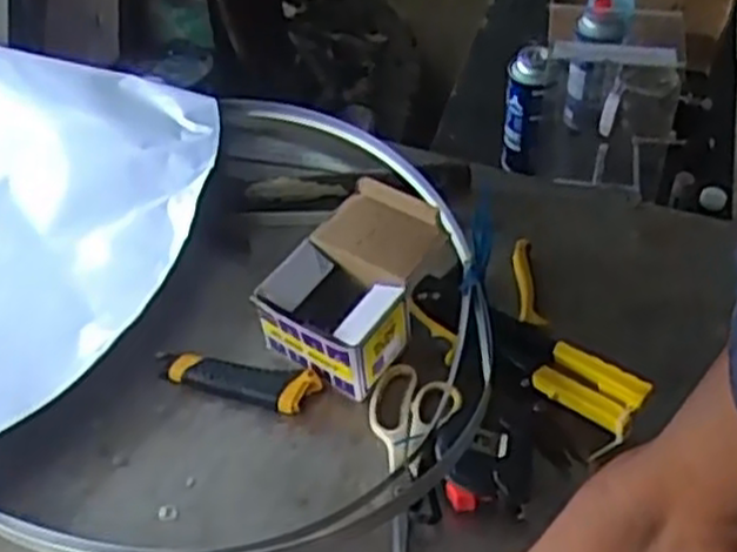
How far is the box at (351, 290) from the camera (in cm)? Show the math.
Edge pixels: (407, 194), (300, 365)
Actual size across the line of sight: about 18.8 cm
Size in pixels = sqrt((407 - 300)^2 + (365 - 194)^2) = 202 px
Focal length: about 900 px
Distance = focal length * actual size / size in pixels = 900 * 18.8 / 202 = 83.8 cm
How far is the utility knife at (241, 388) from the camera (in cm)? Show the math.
Edge pixels: (163, 366), (323, 389)
Actual size across the line of sight: about 14.7 cm
Size in pixels = sqrt((323 - 163)^2 + (389 - 366)^2) = 162 px
Distance = focal length * actual size / size in pixels = 900 * 14.7 / 162 = 81.7 cm
